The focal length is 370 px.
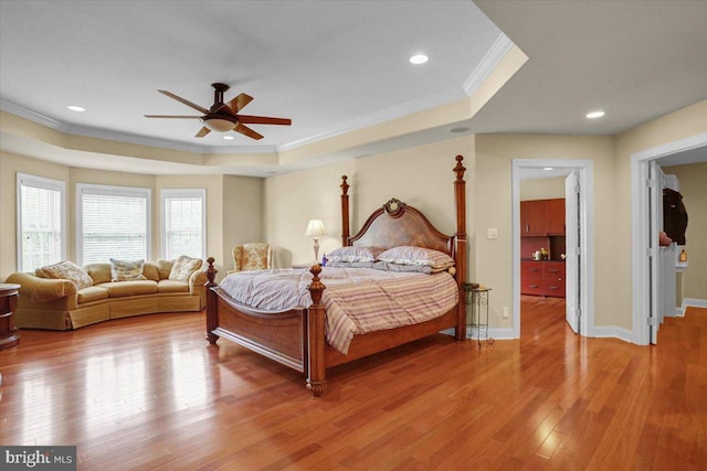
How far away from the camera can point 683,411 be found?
2514 mm

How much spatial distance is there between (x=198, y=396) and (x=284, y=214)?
4.48m

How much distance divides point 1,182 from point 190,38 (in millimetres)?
4122

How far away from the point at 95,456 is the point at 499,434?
232 cm

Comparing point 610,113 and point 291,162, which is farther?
point 291,162

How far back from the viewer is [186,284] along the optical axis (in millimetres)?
6121

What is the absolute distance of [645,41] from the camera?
2252mm

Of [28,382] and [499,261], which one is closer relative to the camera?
[28,382]

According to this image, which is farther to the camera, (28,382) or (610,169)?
(610,169)

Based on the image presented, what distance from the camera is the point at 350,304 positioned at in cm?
312

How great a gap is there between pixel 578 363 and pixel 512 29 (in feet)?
9.73

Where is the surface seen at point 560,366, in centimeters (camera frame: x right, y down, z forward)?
(188, 119, 338)

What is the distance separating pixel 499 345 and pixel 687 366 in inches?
62.4

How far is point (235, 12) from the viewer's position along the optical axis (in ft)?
8.07

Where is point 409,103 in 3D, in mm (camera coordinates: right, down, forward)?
(627, -1490, 4195)

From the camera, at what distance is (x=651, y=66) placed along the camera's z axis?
2.60 metres

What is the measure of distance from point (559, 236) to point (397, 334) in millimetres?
5190

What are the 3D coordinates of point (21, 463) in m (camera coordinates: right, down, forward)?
(-1.78, 1.23, 2.01)

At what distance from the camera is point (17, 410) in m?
2.59

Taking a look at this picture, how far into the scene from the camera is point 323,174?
6.21 m

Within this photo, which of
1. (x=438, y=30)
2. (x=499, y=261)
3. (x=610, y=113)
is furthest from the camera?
(x=499, y=261)

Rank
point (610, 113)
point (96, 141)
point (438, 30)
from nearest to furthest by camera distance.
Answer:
1. point (438, 30)
2. point (610, 113)
3. point (96, 141)

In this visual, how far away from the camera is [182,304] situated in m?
5.95
